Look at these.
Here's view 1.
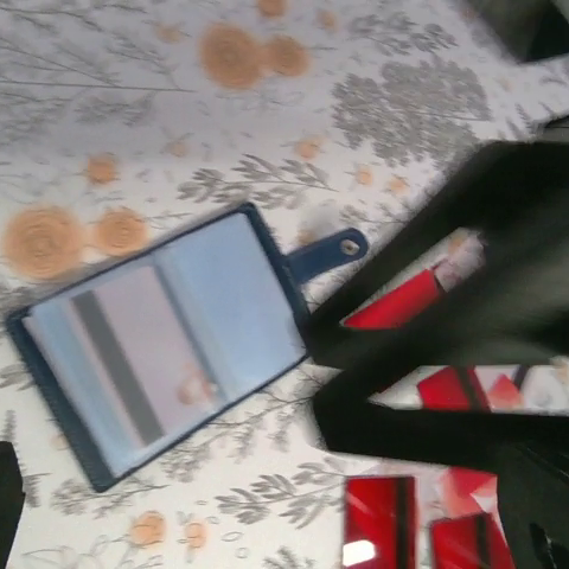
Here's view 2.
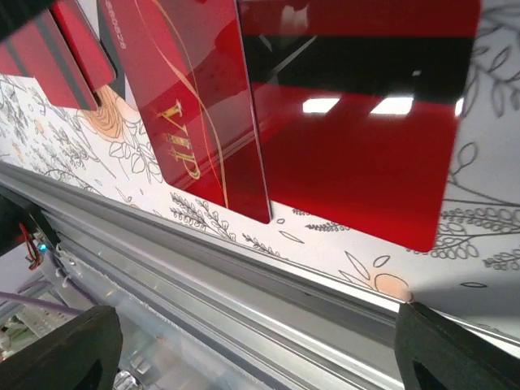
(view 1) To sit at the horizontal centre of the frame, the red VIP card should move left.
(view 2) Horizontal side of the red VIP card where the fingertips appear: left
